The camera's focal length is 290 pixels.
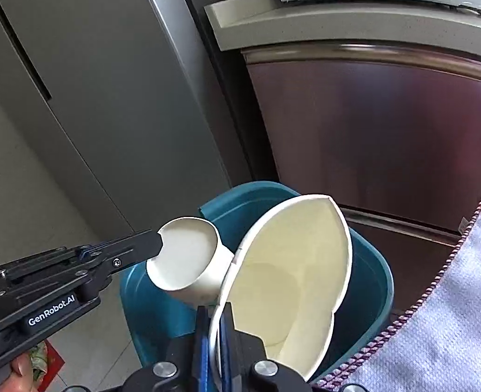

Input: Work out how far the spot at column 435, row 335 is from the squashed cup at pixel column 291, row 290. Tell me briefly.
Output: I'd say 8.2 centimetres.
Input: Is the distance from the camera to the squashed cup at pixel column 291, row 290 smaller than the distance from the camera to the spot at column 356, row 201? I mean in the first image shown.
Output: yes
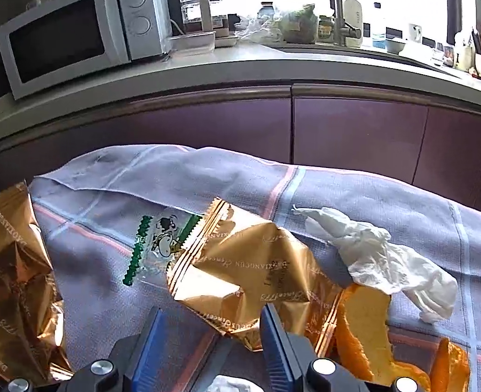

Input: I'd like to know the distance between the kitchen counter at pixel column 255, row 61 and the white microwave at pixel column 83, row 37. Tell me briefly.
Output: Around 44.2 centimetres.
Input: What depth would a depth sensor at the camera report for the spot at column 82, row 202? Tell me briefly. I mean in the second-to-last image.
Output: Close to 109.1 centimetres.
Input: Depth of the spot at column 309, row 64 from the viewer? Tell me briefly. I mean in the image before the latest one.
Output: Somewhere near 39.7 centimetres.
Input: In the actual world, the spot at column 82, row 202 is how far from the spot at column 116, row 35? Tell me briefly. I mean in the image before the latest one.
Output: 88.8 centimetres or so.
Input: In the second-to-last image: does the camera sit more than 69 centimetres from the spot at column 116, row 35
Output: no
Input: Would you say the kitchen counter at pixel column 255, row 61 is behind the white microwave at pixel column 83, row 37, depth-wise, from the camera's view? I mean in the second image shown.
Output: no
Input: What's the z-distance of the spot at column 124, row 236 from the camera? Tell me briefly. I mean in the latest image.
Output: 21.5 centimetres or so.
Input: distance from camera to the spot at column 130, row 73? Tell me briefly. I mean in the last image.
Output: About 51.2 centimetres.
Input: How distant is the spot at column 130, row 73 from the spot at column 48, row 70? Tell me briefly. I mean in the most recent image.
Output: roughly 30.8 centimetres
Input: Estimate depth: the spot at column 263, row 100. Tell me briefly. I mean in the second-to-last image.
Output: Maybe 48.7 centimetres.
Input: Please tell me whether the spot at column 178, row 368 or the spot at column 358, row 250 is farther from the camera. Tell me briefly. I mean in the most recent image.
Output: The spot at column 358, row 250 is further away.
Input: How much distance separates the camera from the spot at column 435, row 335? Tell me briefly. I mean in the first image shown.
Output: Close to 9.2 centimetres.
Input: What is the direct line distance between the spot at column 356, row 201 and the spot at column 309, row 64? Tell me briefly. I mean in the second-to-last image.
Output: It's about 27.6 centimetres.
